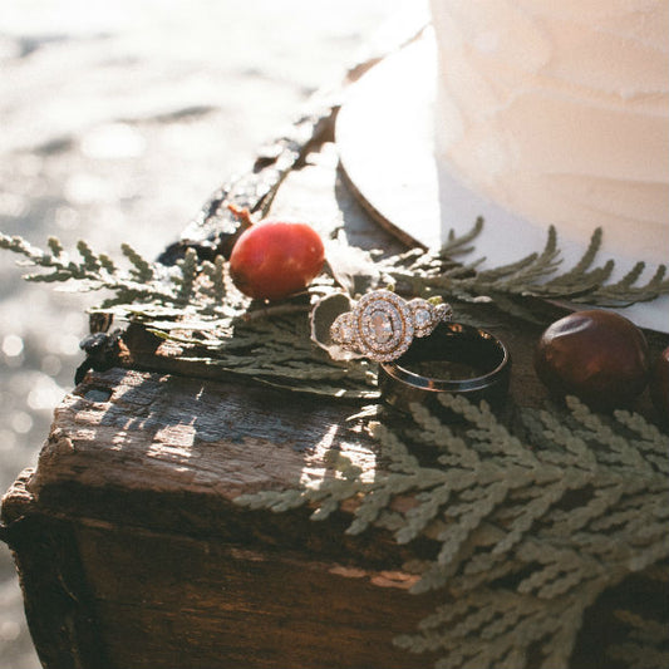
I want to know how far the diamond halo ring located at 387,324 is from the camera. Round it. The depth is 20cm.
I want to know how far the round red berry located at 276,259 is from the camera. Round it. The depth is 22cm.
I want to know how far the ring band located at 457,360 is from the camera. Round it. The depth is 21cm.
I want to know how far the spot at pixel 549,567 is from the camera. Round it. The depth is 17cm.
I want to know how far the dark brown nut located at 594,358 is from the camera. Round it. The depth is 19cm.
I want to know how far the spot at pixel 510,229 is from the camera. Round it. The depth is 25cm.
